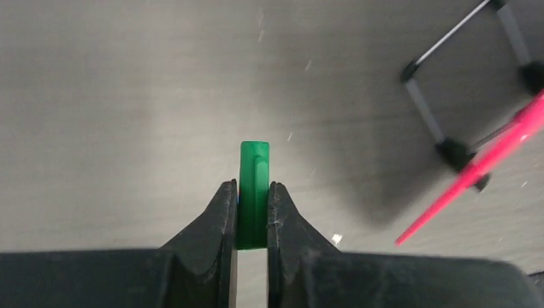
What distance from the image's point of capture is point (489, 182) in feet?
1.533

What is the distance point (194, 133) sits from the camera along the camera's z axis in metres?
0.345

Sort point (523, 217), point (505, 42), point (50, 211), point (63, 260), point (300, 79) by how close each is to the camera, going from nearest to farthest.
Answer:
point (63, 260) → point (50, 211) → point (300, 79) → point (505, 42) → point (523, 217)

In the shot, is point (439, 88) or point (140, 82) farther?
point (439, 88)

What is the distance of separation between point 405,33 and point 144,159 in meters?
0.299

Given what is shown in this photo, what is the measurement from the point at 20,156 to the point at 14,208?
4.5 cm

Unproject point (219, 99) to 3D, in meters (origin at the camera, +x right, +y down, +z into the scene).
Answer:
(-0.050, -0.051, 0.347)

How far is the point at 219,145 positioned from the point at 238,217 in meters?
0.228

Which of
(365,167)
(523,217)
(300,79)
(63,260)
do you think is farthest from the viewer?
(523,217)

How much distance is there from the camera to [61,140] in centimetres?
30.9

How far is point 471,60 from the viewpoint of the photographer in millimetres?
429

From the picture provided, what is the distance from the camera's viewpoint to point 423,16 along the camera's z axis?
1.316 feet

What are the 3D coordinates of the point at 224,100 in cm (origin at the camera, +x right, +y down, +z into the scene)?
(-4.5, -5.1, 34.8)

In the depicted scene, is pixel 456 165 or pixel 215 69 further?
pixel 456 165

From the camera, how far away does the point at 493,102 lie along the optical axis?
44.9 centimetres

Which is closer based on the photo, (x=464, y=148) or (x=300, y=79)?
(x=300, y=79)

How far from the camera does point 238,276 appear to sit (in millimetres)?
383

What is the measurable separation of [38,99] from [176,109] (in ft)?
0.376

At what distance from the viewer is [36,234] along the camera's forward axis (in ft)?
1.035

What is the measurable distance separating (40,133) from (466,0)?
1.492 feet

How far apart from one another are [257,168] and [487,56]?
16.20 inches

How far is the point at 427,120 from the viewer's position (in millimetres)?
424

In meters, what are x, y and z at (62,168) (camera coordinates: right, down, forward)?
(-0.183, 0.012, 0.313)
